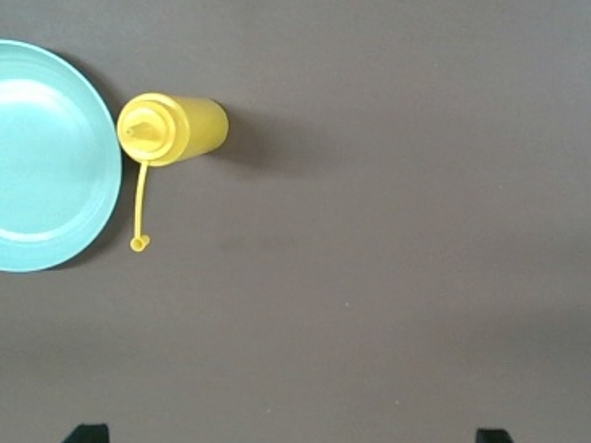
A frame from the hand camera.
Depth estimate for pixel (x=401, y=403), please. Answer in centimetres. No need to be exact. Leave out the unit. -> 58
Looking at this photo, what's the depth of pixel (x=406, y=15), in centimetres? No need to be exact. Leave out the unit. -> 51
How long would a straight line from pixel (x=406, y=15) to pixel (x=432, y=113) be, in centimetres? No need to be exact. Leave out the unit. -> 8
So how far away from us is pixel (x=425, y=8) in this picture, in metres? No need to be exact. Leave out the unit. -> 0.51
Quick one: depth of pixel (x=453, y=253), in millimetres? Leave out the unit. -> 547
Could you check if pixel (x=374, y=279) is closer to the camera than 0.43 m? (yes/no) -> no
